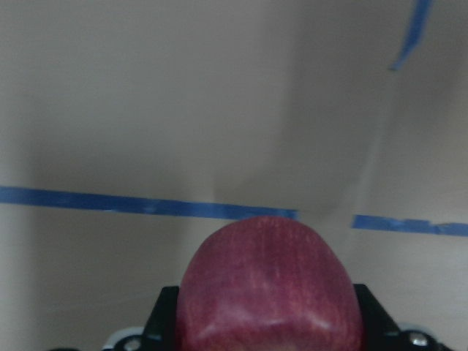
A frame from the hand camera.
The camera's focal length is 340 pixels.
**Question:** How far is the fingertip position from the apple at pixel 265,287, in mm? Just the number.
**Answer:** 27

